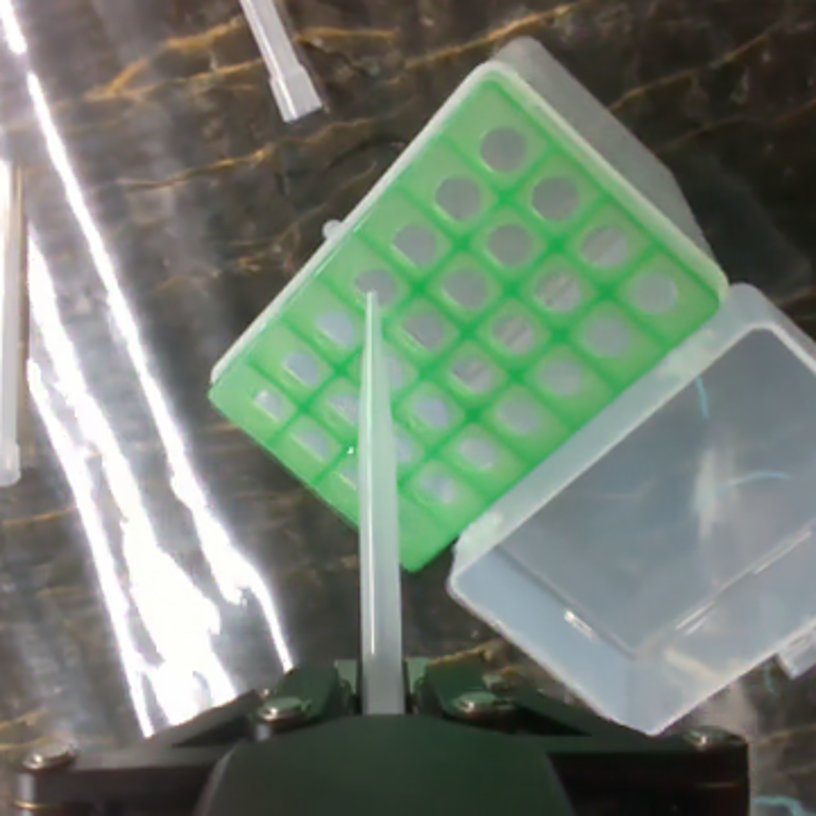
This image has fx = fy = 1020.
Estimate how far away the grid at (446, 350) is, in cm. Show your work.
True size ≈ 12.1 cm
Edge pixels: (316, 490), (608, 179)
Size in pixels = √((608 − 316)² + (490 − 179)²) = 427 px
Distance = focal length × true size ÷ size in pixels = 1020 × 12.1 ÷ 427 = 28.9 cm
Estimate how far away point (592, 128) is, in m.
0.345
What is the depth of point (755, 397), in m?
0.404
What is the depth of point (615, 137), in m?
0.355
